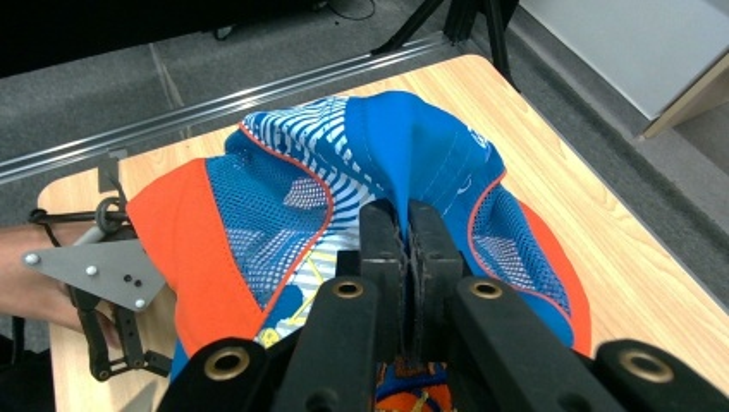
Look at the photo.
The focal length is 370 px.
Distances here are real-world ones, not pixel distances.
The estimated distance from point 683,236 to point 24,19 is 206.5 cm.
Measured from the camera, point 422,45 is 147.8 cm away.
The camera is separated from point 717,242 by 114.4 cm.
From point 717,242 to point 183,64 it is 189.7 cm.
